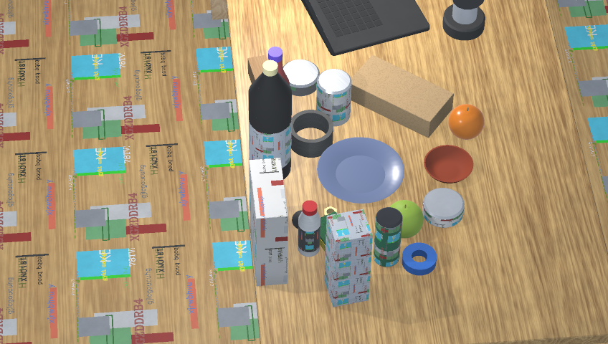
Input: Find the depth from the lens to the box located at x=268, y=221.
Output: About 3.90 metres.
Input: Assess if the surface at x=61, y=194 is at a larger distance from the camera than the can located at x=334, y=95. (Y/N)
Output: Y.
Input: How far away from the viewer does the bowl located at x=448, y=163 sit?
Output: About 4.26 metres.
